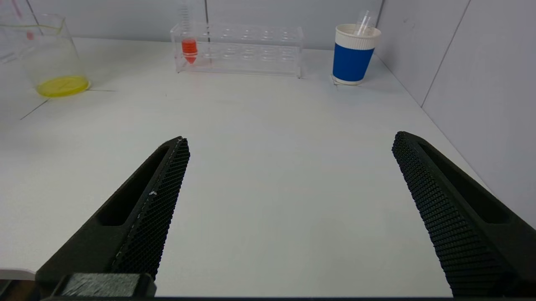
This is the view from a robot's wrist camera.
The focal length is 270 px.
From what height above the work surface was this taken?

8.4 inches

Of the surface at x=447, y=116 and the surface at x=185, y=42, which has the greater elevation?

the surface at x=185, y=42

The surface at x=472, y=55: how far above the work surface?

4.1 inches

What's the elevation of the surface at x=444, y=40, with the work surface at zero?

4.0 inches

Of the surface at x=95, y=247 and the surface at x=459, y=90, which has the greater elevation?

the surface at x=95, y=247

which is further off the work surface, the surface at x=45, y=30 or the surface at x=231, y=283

the surface at x=45, y=30

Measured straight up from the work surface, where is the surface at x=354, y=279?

0.0 inches

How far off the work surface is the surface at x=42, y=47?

3.0 inches

